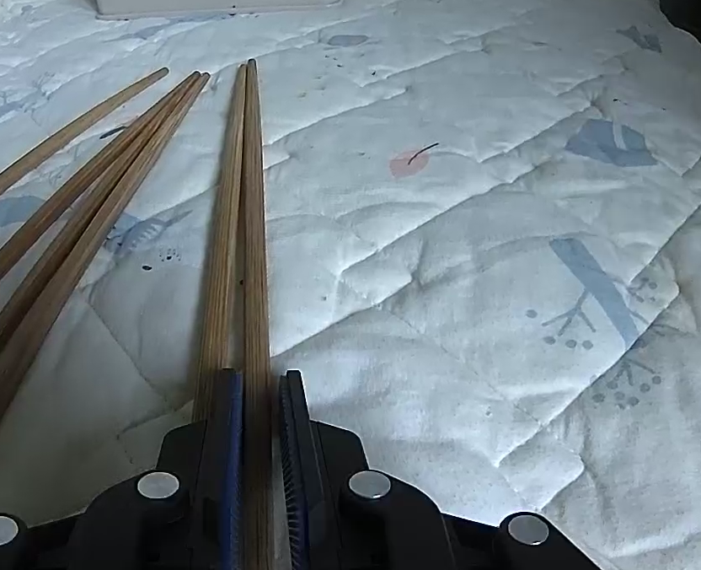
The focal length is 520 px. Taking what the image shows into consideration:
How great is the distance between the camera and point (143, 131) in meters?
0.207

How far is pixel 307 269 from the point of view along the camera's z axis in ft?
0.515

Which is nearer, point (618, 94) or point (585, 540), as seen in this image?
point (585, 540)

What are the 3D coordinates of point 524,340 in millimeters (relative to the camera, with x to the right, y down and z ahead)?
(49, 15, 139)

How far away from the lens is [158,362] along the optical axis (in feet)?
0.437

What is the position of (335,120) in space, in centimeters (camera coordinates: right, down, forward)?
(-0.5, -7.0, 21.4)

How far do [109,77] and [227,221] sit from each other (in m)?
0.159

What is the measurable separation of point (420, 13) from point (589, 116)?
148 millimetres

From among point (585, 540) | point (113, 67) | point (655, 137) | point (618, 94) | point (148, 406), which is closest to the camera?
point (585, 540)

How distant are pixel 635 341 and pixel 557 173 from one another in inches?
3.11

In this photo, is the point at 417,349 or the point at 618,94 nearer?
the point at 417,349

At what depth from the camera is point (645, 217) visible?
0.571 feet

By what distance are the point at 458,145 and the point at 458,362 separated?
103 mm

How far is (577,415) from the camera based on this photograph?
12.5 cm

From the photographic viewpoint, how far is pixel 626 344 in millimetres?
138

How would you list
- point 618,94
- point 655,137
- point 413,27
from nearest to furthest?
point 655,137
point 618,94
point 413,27

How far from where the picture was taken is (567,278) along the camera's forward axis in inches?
6.05

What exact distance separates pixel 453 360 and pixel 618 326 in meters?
0.055

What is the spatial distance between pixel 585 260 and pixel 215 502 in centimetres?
13.6

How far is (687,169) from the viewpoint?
194 mm

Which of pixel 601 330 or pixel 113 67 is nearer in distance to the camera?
pixel 601 330

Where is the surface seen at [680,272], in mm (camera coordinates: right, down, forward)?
(118, -2, 156)

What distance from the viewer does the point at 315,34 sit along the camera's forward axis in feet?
0.927
